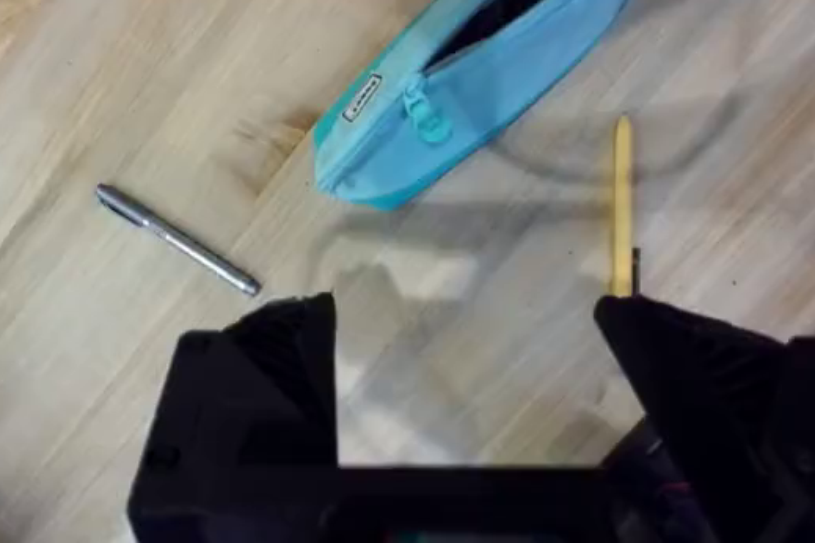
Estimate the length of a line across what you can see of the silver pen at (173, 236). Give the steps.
Real size ≈ 14.3 cm
Edge pixels: (96, 188), (260, 290)
Size in the image = √((260 - 96)² + (290 - 188)²) = 193 px
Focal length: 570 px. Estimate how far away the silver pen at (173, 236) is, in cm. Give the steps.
Depth = focal length × real size / size in the image = 570 × 14.3 / 193 = 42.2 cm
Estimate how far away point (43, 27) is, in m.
0.432
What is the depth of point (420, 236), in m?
0.385
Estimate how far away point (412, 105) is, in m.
0.289
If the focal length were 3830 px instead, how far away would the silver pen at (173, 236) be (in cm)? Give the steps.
Depth = focal length × real size / size in the image = 3830 × 14.3 / 193 = 283.8 cm
